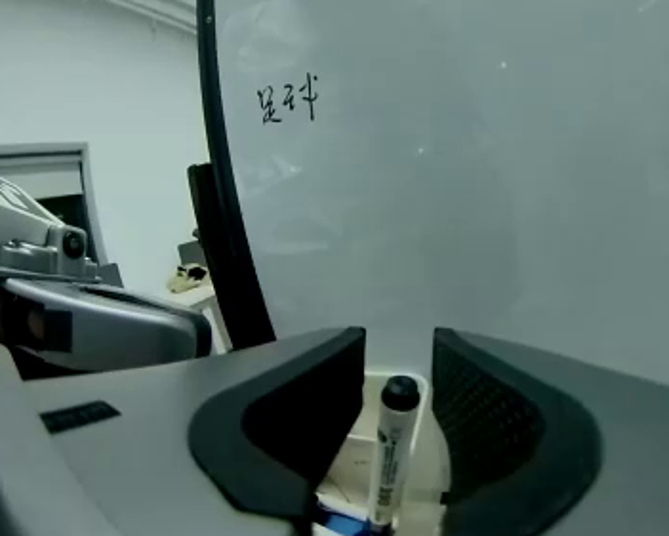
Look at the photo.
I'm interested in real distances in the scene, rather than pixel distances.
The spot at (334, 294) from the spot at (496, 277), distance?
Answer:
Approx. 4.1 inches
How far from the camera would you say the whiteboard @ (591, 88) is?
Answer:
Approx. 3.5 inches
